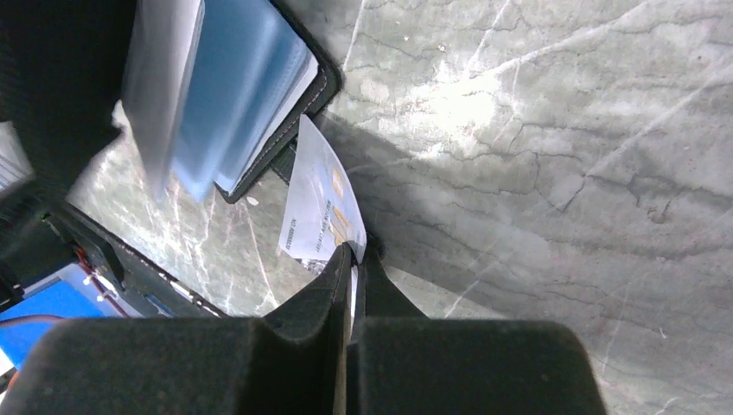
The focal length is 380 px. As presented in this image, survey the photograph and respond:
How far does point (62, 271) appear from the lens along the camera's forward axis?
1.807 feet

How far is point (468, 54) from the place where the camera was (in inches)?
3.72

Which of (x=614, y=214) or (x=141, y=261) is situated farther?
(x=141, y=261)

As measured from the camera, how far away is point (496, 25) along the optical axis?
88 millimetres

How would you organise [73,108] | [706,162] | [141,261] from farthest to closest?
[141,261] > [73,108] > [706,162]

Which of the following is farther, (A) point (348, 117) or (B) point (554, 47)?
(A) point (348, 117)

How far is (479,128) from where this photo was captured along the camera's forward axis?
10.3cm

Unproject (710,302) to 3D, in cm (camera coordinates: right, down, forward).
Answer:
(8.3, 2.4, 9.2)

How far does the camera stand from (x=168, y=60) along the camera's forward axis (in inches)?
4.97

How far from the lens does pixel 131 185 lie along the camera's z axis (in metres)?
0.27

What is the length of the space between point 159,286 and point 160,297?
0.02 meters

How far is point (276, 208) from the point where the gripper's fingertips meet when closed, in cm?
5.3

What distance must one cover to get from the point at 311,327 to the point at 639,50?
3.36 inches

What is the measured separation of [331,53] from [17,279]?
456 millimetres

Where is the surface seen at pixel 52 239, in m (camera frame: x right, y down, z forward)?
(-0.347, 0.037, 0.401)

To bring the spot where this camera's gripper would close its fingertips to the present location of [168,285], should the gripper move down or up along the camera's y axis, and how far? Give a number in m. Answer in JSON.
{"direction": "down", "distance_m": 0.053}

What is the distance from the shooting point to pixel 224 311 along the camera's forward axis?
293 mm

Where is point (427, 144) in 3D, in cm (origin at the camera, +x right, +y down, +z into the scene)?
(1.6, -1.9, 11.4)

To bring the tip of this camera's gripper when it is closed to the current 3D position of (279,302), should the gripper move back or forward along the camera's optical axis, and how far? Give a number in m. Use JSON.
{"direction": "forward", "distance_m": 0.078}

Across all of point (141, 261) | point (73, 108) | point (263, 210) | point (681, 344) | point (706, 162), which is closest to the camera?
point (706, 162)

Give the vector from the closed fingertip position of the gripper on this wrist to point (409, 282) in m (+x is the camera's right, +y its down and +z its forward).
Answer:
(0.020, 0.012, 0.002)

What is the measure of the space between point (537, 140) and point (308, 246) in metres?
0.11

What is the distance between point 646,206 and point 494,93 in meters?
0.04

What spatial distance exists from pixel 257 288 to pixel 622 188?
0.672ft

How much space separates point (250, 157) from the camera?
16.1cm

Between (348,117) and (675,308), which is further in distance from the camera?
(348,117)

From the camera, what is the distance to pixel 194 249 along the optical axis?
10.27 inches
